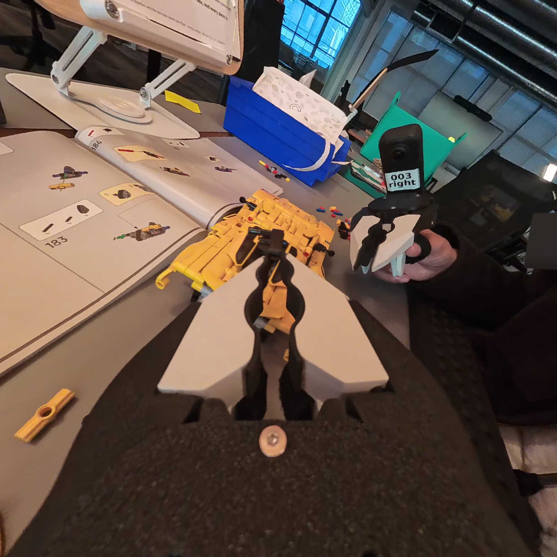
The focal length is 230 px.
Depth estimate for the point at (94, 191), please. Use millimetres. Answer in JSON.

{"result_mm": 223}

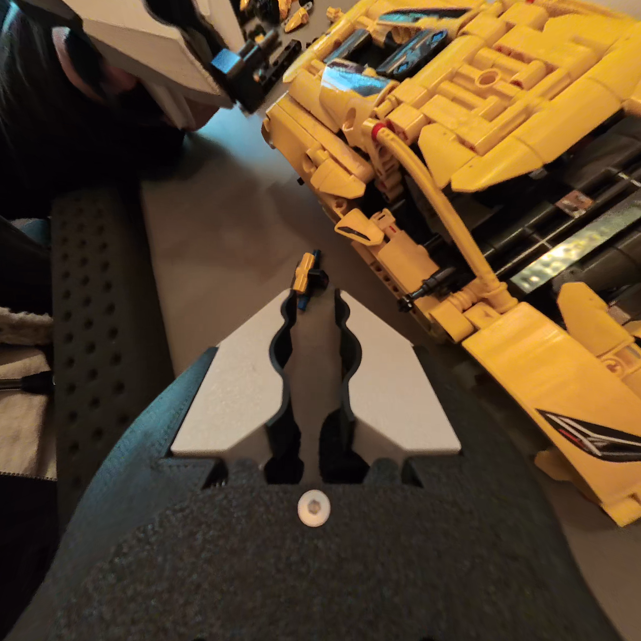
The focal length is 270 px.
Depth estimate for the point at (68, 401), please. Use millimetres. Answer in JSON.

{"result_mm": 195}

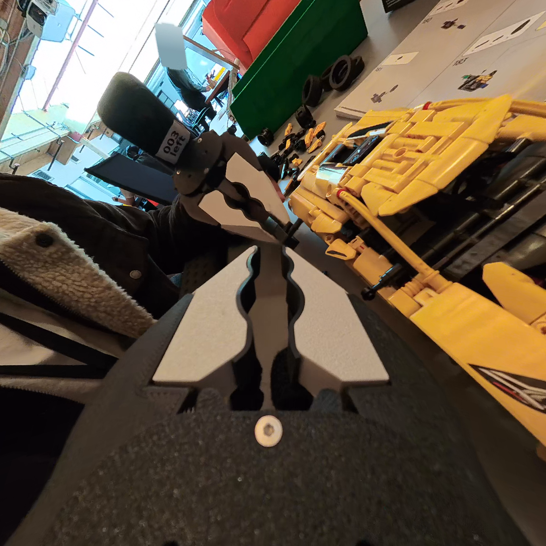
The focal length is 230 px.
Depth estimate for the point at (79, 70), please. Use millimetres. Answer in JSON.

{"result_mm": 4565}

